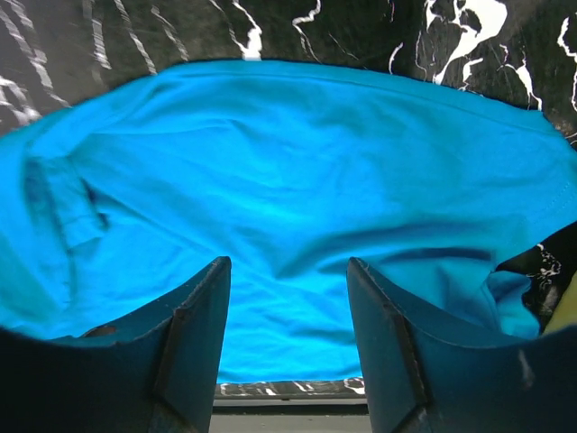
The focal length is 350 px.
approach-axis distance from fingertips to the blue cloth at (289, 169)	4 inches
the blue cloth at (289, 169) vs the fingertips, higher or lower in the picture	higher
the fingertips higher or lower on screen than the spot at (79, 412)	higher
